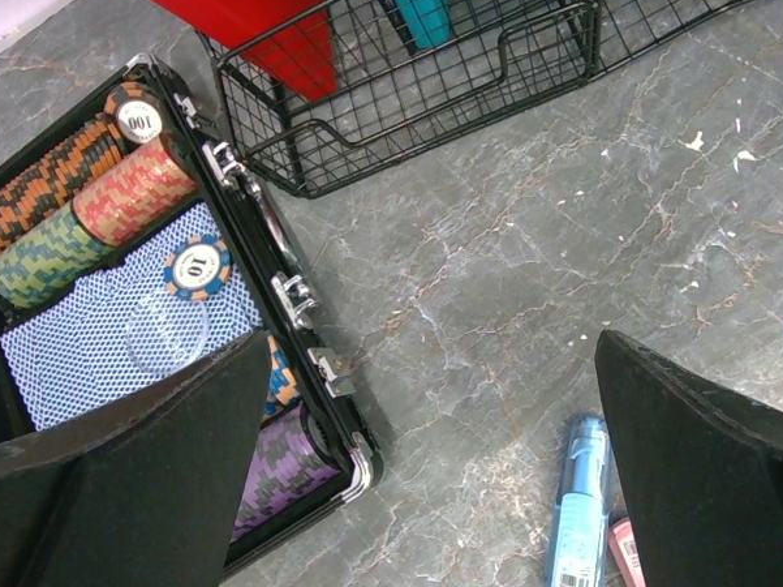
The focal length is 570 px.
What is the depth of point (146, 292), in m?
0.33
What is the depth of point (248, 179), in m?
0.34
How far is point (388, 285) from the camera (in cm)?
32.1
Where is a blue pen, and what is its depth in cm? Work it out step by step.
Pixel: (575, 557)
Endpoints: (558, 499), (609, 503)
Apparent size = √((609 − 558)² + (503 − 499)²) = 51 px
Actual size ≈ 2.3 cm
Distance from the camera = focal length × actual size ÷ apparent size = 570 × 2.3 ÷ 51 = 25.7 cm
